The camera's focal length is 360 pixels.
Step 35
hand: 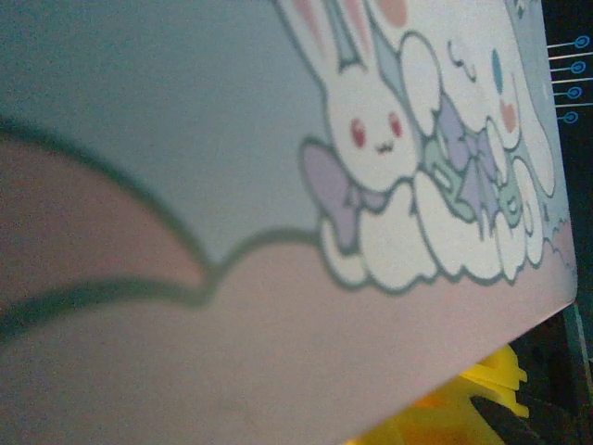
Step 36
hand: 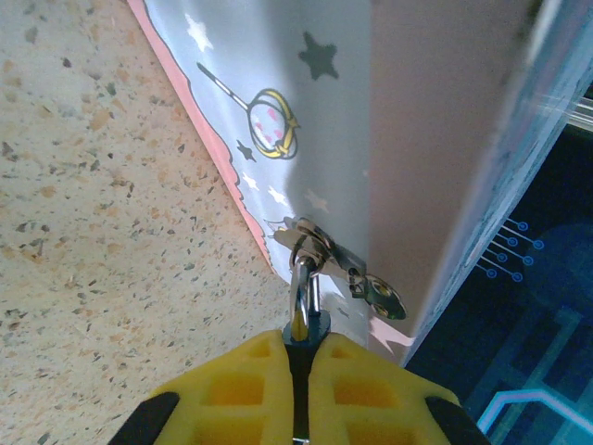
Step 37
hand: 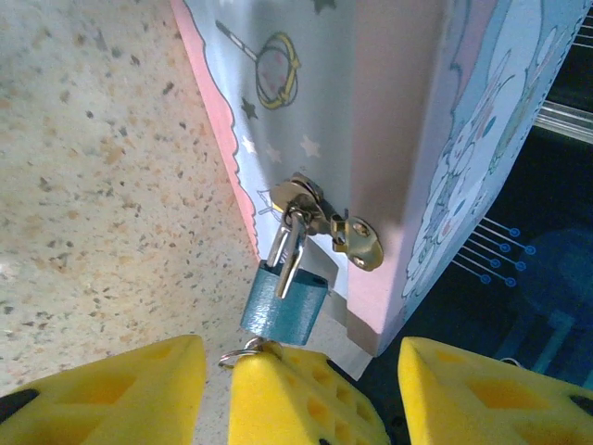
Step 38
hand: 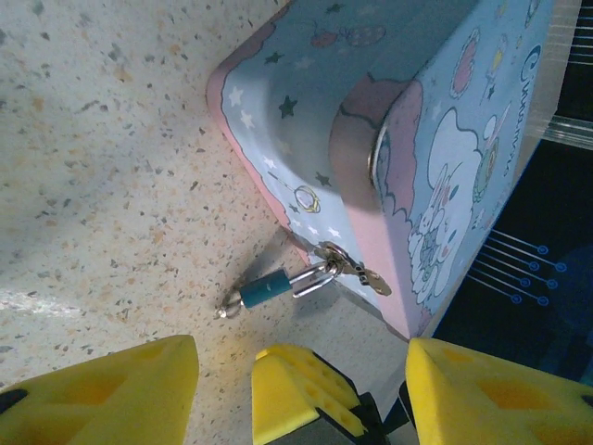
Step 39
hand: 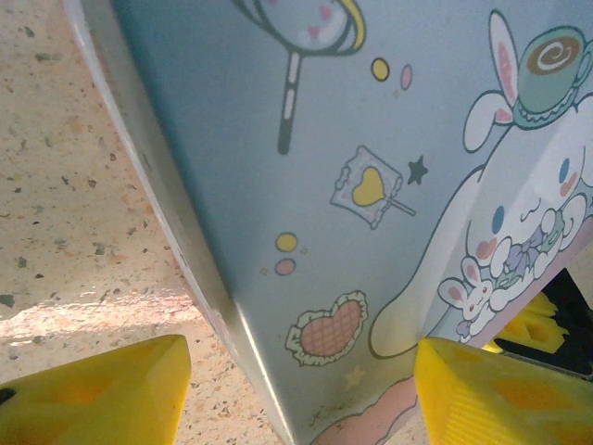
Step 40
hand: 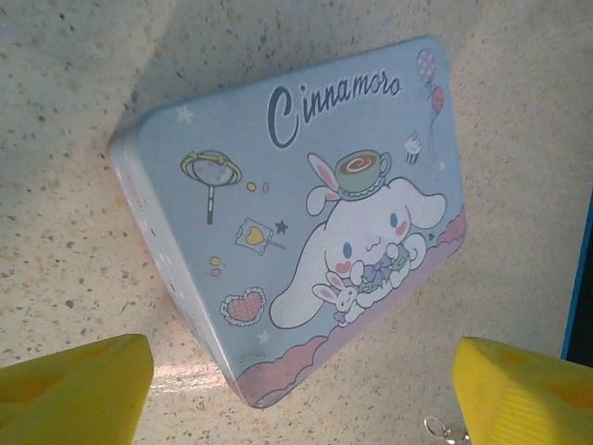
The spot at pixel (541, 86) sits 44.2 centimeters from the camera.
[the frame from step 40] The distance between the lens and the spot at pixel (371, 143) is 17.1 centimeters.
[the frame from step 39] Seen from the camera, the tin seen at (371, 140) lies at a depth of 5.9 centimeters.
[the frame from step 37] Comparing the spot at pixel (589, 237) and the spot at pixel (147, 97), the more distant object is the spot at pixel (589, 237).
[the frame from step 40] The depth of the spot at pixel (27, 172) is 15.6 centimeters.
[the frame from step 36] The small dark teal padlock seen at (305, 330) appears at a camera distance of 8.7 centimeters.
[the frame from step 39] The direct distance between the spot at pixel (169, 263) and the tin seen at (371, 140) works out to 9.2 centimeters.
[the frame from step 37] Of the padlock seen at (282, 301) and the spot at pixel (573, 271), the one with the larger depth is the spot at pixel (573, 271).
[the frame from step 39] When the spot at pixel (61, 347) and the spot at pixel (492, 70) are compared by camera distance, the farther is the spot at pixel (61, 347).
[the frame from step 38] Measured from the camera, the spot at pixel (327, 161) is 10.2 centimeters away.
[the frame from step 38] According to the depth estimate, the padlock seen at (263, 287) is 17.9 centimeters from the camera.
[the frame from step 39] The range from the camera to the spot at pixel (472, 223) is 8.5 centimeters.
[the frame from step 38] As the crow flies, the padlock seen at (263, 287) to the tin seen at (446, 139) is 10.7 centimeters.
